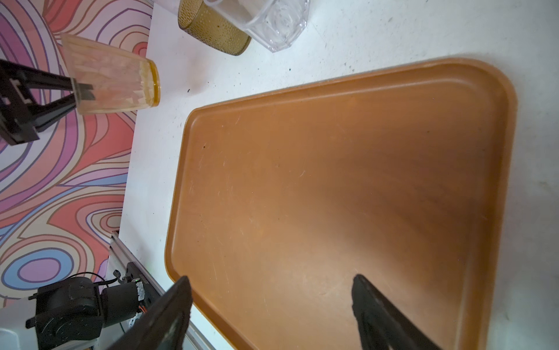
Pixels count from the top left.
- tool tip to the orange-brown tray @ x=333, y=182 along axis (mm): 92
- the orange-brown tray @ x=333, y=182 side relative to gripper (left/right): right
